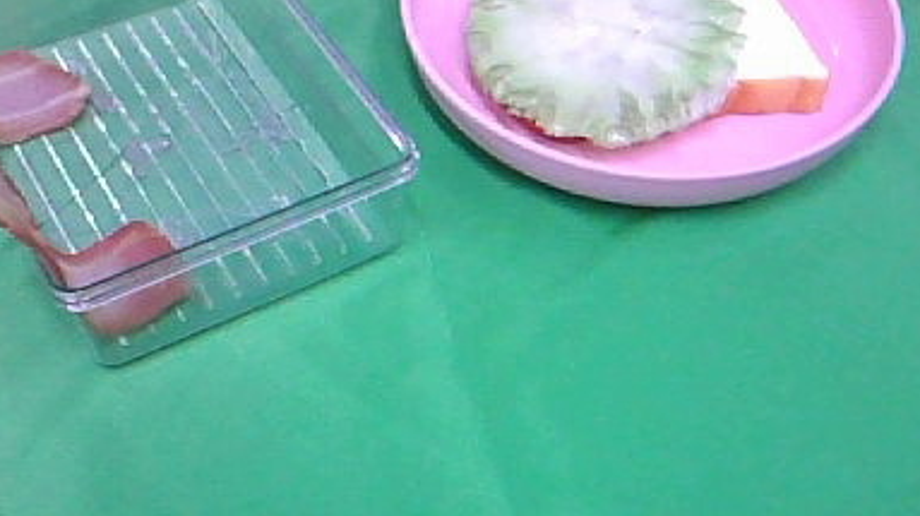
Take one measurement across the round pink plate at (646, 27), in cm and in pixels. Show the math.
Real size ≈ 20.7 cm
Edge pixels: (404, 27), (901, 27)
Size in the image = 901 - 404 = 497 px
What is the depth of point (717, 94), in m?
0.48
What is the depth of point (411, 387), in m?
0.42
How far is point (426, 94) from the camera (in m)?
0.50
